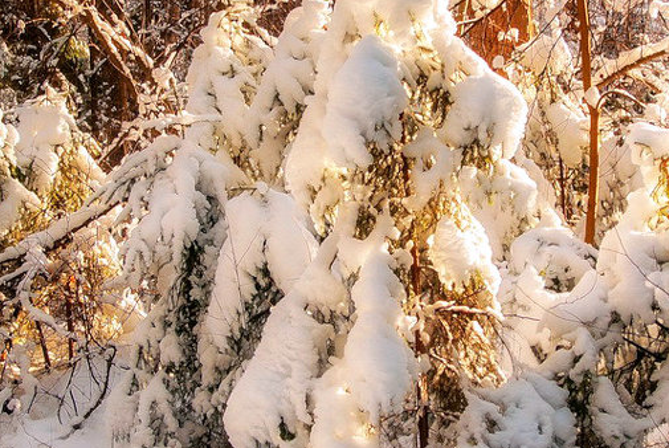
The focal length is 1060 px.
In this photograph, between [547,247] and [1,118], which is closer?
[547,247]

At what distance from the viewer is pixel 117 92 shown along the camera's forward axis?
49.7ft

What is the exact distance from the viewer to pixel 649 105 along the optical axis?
17.6ft

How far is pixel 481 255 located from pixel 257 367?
853mm

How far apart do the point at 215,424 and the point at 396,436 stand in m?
1.61

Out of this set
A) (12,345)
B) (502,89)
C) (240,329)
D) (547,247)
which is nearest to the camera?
(502,89)

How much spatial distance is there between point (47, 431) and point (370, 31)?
339 centimetres

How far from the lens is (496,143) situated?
3.26 m

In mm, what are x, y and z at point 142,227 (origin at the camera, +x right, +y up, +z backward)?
(-864, -13, -4821)

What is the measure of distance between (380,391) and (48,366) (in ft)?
12.6

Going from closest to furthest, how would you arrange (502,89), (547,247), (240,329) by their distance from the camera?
(502,89) < (547,247) < (240,329)

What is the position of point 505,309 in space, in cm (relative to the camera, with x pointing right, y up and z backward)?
(60, -30, -368)

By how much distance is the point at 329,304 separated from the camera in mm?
3592

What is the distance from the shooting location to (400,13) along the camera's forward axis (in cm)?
329

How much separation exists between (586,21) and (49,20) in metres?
8.77

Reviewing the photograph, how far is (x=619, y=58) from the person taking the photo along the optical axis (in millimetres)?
5446

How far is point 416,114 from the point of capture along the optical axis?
10.8 feet

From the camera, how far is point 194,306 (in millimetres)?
4896

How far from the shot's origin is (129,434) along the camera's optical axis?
511 cm

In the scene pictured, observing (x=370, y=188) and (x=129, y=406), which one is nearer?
(x=370, y=188)

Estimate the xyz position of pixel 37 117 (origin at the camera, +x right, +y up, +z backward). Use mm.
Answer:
(-1907, 690, -6885)

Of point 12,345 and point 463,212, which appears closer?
point 463,212

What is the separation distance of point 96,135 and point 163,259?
10.5m
